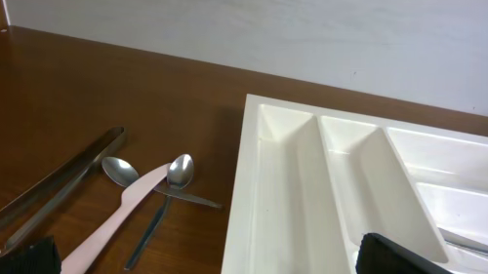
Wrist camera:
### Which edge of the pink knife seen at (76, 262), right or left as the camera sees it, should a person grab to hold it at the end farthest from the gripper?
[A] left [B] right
[A] left

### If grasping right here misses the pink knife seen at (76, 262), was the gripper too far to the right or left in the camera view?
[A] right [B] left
[A] right

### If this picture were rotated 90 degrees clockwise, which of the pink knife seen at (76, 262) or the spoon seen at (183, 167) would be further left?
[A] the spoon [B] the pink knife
[B] the pink knife

